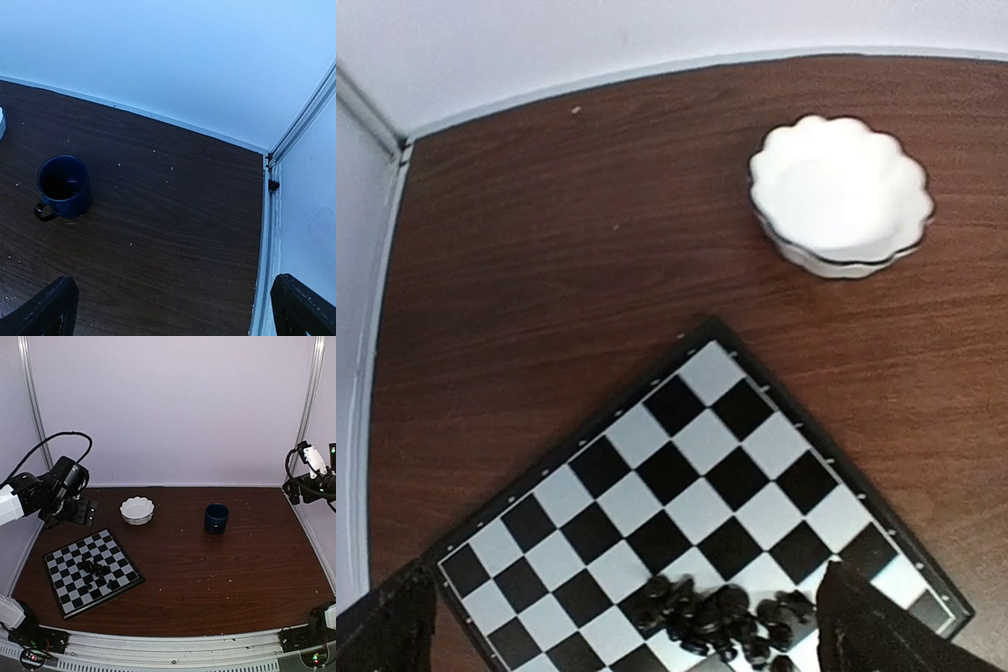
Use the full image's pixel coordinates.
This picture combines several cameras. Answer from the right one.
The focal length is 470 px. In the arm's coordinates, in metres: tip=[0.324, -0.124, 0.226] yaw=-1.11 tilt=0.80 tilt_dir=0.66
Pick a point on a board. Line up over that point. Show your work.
Board: pixel (625, 469)
Spot straight below the gripper: (692, 545)
Error right in the image: about -0.043 m
Error up in the image: about 0.049 m
Image right, in the arm's axes = (cos(yaw), sin(yaw)) = (cos(-1.11), sin(-1.11)) = (0.445, -0.896)
Image up, in the arm's axes = (-sin(yaw), cos(yaw)) = (0.896, 0.445)
Move = error right * image right + error up * image up = -0.043 * (0.445, -0.896) + 0.049 * (0.896, 0.445) = (0.025, 0.060) m
New position = tip + move = (0.324, -0.124) + (0.025, 0.060) = (0.349, -0.064) m
Length of the move = sqrt(0.025^2 + 0.060^2) = 0.065 m
Lined up already (within 0.02 m)? 0.065 >= 0.02, so no
